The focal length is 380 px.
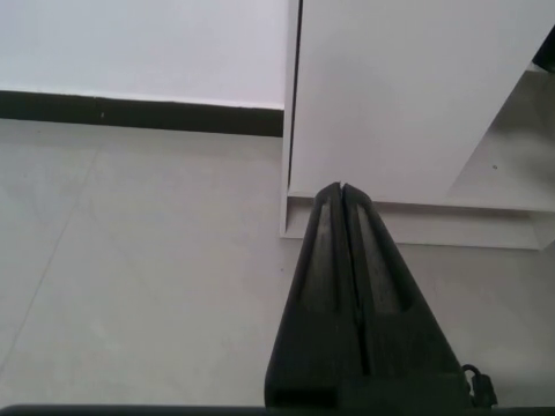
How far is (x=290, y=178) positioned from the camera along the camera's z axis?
0.479 meters

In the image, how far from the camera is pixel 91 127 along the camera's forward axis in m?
0.727

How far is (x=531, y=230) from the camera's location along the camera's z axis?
0.618 metres

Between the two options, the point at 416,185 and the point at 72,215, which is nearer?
the point at 416,185

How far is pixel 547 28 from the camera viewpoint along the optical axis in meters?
0.306

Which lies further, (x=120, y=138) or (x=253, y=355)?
(x=120, y=138)

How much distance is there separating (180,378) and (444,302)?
0.397m

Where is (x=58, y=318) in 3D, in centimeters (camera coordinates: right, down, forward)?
(-29.8, 15.1, 53.1)

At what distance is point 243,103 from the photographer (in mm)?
677

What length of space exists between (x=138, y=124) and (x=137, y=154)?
0.203 feet

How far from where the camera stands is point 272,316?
21.26 inches

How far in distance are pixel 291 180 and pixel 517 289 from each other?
0.419m

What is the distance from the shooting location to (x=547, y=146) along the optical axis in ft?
1.846

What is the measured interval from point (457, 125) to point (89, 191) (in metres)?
0.572

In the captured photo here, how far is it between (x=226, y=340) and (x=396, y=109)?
0.371 meters

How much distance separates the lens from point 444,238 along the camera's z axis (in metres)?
0.608

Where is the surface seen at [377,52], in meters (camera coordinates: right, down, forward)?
(0.091, -0.142, 0.335)

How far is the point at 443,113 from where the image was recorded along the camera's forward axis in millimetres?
387

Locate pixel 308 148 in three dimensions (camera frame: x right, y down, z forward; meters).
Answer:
(0.035, -0.069, 0.436)

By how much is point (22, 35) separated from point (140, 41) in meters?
0.178

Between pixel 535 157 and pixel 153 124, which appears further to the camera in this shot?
pixel 153 124
